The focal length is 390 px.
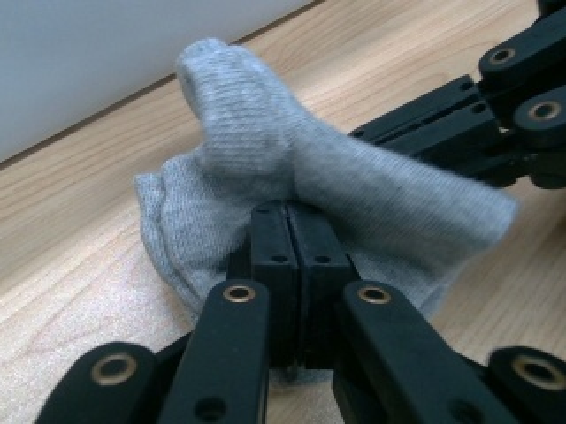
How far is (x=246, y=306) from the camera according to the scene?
62 mm

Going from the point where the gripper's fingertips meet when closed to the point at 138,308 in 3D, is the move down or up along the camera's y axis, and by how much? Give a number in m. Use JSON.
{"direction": "down", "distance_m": 0.020}

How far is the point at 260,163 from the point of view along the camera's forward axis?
0.089 m

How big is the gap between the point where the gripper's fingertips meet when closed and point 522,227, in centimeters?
9.0

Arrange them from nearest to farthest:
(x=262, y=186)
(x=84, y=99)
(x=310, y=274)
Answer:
(x=310, y=274) → (x=262, y=186) → (x=84, y=99)

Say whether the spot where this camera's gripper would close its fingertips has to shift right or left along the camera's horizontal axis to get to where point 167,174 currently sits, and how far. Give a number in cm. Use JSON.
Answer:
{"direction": "left", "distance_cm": 2.9}

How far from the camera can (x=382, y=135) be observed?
0.093m

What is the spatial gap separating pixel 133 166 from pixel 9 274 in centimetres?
5.3

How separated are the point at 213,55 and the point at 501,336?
0.367 feet

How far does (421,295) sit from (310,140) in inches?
1.73

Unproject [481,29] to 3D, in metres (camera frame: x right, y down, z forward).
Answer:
(0.109, -0.101, 0.222)

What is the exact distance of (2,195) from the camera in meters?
0.122

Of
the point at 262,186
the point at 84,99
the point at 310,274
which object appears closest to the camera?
the point at 310,274

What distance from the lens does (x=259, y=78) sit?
0.292ft

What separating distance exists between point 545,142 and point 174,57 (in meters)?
0.136

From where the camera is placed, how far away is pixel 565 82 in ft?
0.318

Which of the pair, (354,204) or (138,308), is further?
(138,308)

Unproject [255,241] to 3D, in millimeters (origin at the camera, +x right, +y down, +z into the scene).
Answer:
(-6, 6, 80)

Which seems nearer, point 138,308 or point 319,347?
point 319,347

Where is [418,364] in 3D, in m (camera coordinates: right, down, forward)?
(0.018, 0.021, 0.053)

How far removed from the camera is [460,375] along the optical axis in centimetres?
5.2

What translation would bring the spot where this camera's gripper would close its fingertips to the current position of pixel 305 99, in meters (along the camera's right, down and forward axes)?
(0.010, -0.057, 0.055)

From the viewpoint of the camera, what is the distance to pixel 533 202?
15.0 cm

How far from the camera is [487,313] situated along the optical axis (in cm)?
12.1

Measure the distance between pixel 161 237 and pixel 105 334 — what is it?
0.114ft

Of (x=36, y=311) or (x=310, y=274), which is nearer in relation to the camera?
(x=310, y=274)

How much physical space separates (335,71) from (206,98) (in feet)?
0.373
